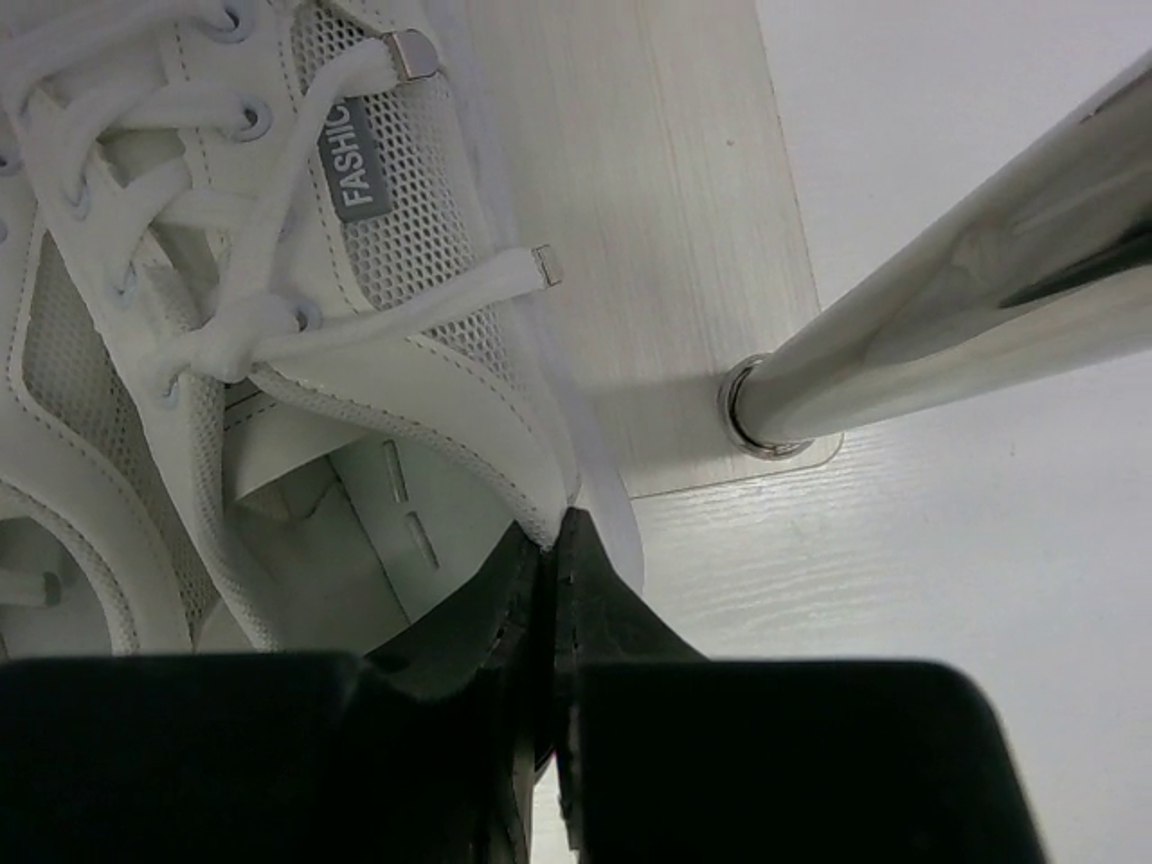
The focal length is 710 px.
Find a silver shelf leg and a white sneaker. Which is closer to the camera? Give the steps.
Silver shelf leg: at (1026, 287), depth: about 7.7 cm
White sneaker: at (333, 270), depth: about 12.4 cm
Compare the depths: 7.7 < 12.4
Closer: silver shelf leg
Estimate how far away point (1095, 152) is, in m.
0.06
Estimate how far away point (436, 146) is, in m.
0.13
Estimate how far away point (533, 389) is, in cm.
13.9
